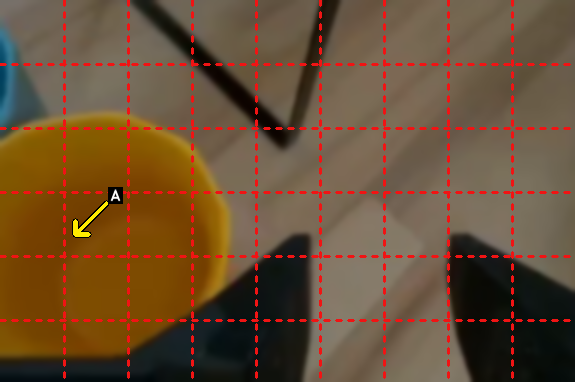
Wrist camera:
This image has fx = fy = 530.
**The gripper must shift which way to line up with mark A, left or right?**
Left.

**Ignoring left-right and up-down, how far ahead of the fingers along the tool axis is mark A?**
11.6cm.

